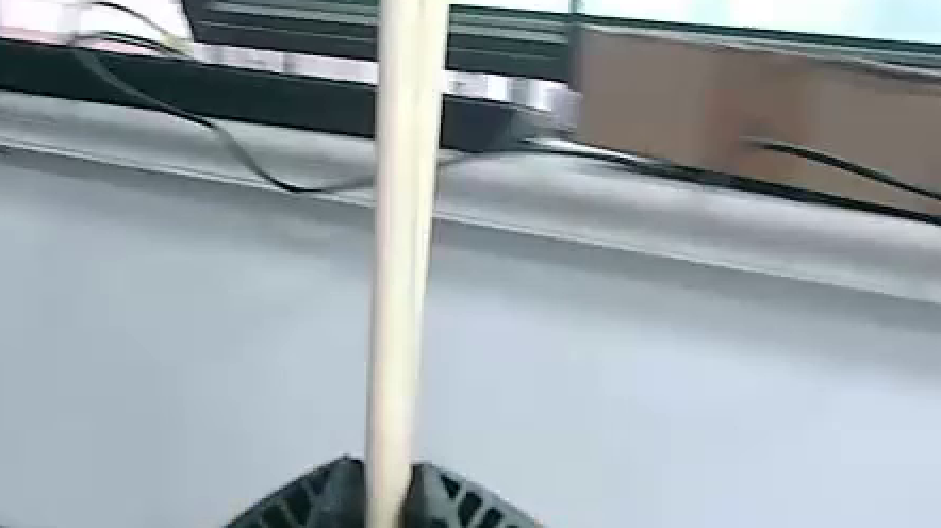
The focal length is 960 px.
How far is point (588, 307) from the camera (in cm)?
42.2
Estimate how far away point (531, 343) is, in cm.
43.5
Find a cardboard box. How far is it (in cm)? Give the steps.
Pixel: (680, 101)
Opposite edges: (808, 188), (825, 55)
Size in pixels = sqrt((825 - 808)^2 + (188 - 55)^2) = 134 px
True size: about 4.9 cm
Depth = focal length * true size / size in pixels = 960 * 4.9 / 134 = 35.1 cm
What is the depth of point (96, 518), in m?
0.546
